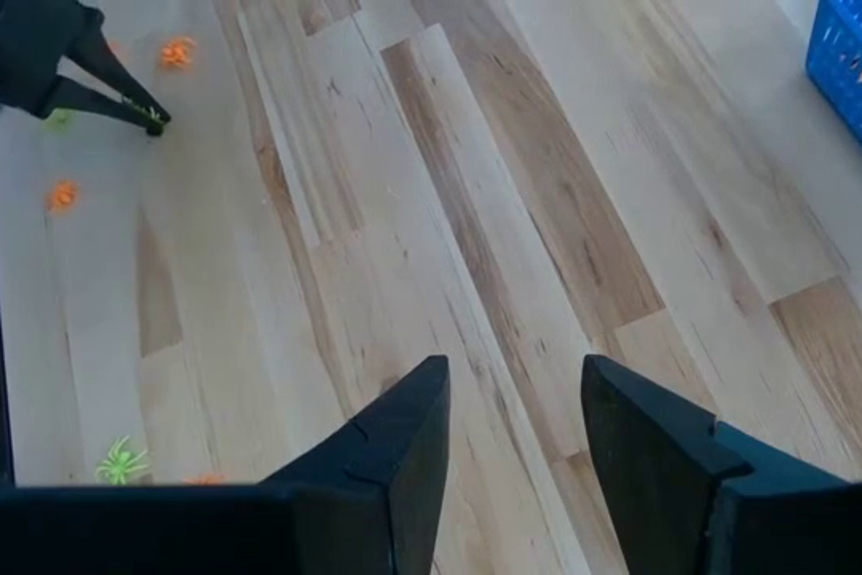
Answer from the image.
Q: Should the end effector go left or right so it's aligned with the spider located at (122, 463)?
A: left
Q: Determine the axial distance between the fingertips and the spider located at (122, 463).
A: 15.9 cm
Q: Is it an upward or downward move in the gripper's image to point at the spider located at (122, 463)?
A: down
